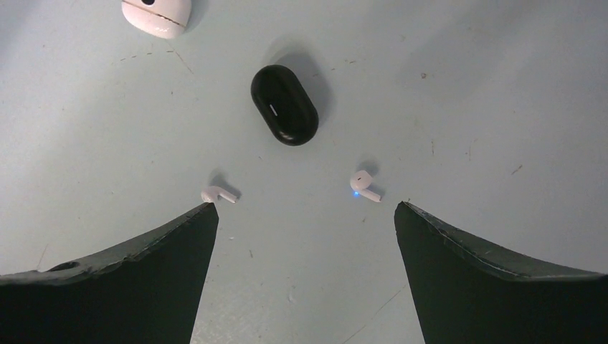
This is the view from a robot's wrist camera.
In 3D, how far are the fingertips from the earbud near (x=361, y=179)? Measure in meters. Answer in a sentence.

From the fingertips, the distance to the earbud near (x=361, y=179) comes to 0.115 meters.

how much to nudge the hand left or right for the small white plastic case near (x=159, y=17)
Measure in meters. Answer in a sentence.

Lining my fingers up with the small white plastic case near (x=159, y=17) takes a sideways move of 0.115 meters to the left.

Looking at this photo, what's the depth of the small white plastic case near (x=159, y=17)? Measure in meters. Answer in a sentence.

The depth at the small white plastic case near (x=159, y=17) is 0.240 meters.

